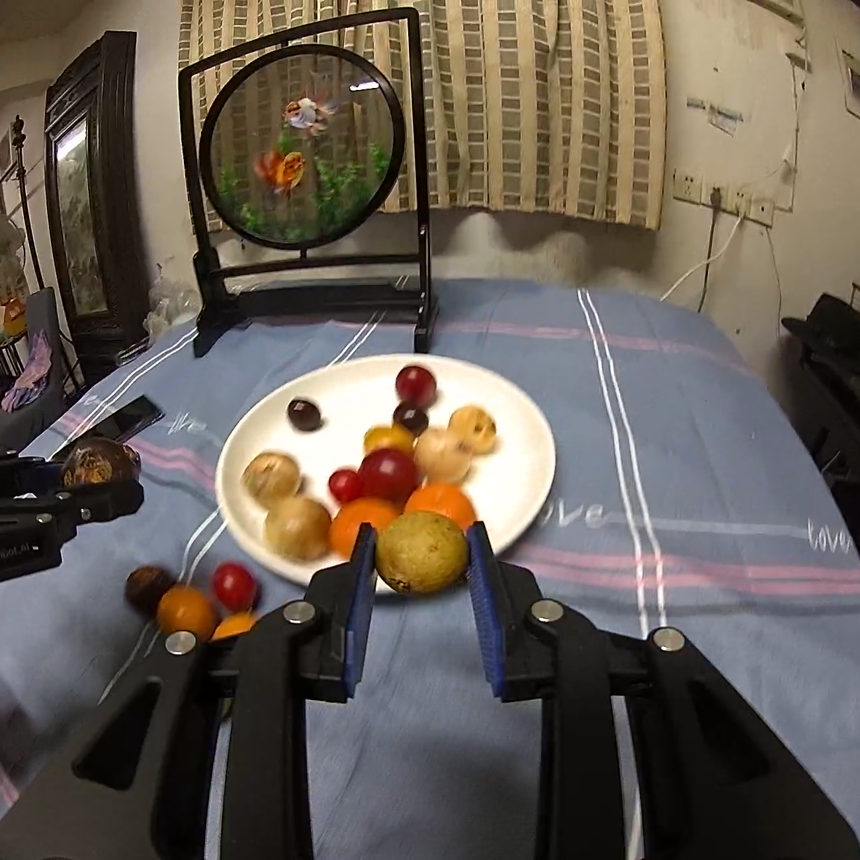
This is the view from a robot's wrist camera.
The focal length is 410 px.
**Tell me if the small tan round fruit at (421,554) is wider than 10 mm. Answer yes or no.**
Yes.

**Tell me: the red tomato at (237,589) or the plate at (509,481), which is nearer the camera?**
The red tomato.

